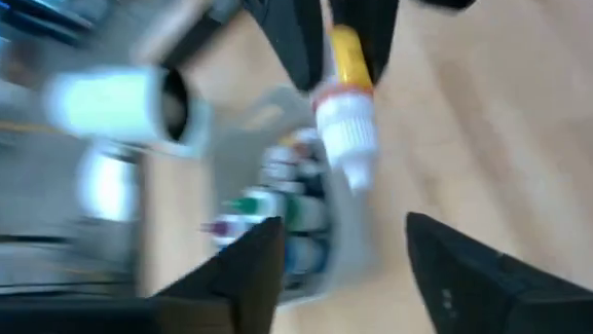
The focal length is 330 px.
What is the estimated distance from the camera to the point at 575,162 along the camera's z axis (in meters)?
0.223

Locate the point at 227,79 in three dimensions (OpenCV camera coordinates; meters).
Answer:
(-0.108, -0.138, 0.530)

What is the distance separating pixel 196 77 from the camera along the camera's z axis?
0.596m

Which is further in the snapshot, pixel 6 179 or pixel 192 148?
pixel 6 179

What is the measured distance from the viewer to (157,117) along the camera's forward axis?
44.4cm

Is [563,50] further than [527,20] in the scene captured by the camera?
No

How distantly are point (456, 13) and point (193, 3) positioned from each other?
50.3cm

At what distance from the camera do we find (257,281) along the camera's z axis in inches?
2.91

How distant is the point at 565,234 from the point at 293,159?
0.800 ft

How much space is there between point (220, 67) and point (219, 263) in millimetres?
525

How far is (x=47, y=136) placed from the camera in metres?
3.653

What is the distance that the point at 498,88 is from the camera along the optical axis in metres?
0.266

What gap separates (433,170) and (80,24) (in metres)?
4.515

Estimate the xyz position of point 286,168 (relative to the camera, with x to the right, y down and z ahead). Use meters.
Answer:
(-0.011, 0.001, 0.356)

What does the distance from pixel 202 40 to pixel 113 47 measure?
128.34 inches

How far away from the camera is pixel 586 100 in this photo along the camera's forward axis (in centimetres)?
22.6

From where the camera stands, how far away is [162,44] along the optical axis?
2.268 feet

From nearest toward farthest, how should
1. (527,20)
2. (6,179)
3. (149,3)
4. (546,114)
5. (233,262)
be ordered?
(233,262)
(546,114)
(527,20)
(149,3)
(6,179)

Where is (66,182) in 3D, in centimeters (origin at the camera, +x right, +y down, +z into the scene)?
(-214.0, 14.3, 317.5)

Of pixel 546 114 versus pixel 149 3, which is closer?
pixel 546 114

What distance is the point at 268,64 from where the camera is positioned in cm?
47.1

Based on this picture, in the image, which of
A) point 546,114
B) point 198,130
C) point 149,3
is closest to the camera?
point 546,114

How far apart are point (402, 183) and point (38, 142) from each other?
14.589 feet
